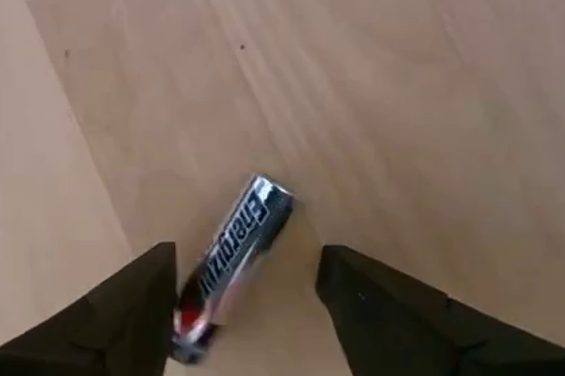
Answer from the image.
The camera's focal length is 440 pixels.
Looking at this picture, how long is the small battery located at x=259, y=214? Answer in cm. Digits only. 5.1
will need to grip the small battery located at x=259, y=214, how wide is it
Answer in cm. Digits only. 1.2
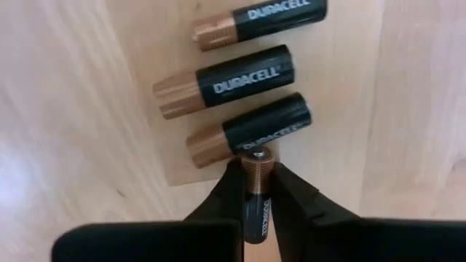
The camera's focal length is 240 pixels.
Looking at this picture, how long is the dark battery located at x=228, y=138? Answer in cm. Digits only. 4.1
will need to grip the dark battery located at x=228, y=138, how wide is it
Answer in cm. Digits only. 1.1
